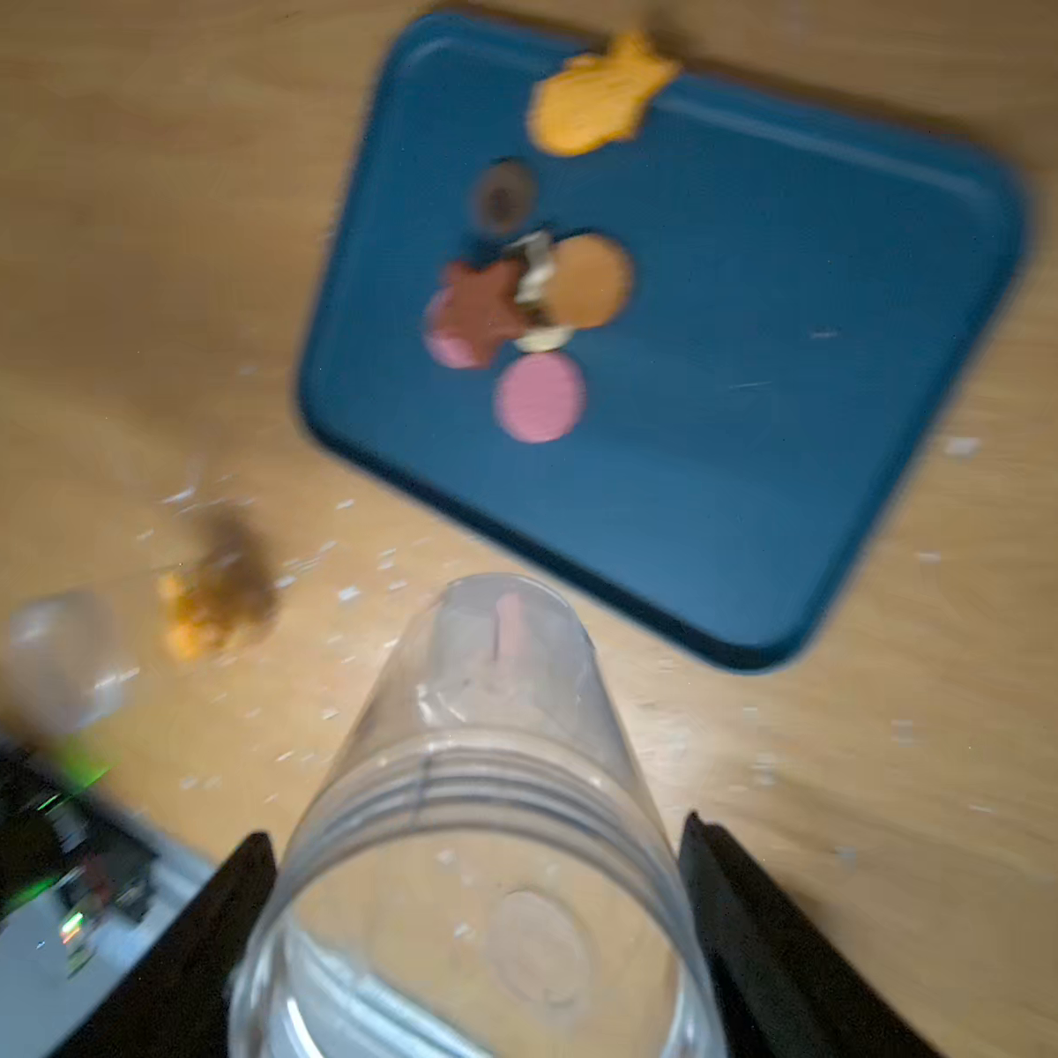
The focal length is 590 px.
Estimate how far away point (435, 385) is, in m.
0.330
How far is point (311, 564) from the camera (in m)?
0.381
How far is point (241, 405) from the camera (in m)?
0.387
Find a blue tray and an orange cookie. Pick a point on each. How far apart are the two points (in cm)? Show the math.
Blue tray: at (823, 240), depth ≈ 25.4 cm
Orange cookie: at (587, 292), depth ≈ 28.6 cm
Difference in the image plane ≈ 9.5 cm
Depth difference = 28.6 - 25.4 = 3.2 cm
Total distance = sqrt(difference in the image plane^2 + depth difference^2) = sqrt(9.5^2 + 3.2^2) = 10.0 cm
